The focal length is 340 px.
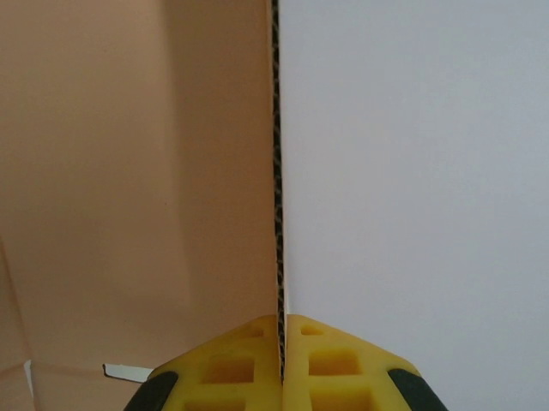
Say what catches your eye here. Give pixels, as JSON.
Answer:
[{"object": "paper box", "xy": [128, 171]}]

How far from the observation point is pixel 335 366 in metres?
0.071

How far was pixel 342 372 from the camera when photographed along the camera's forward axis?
70mm

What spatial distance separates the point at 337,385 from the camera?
59 millimetres

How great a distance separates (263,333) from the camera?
0.080m

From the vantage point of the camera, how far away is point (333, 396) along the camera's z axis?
0.192 ft

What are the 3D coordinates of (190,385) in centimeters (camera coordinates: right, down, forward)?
(-1.5, 3.2, 5.9)

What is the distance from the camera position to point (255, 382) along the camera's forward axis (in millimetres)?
60

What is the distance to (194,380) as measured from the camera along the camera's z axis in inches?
2.40

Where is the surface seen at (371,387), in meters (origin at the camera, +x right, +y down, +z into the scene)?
(0.017, 0.032, 0.058)

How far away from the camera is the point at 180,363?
67mm
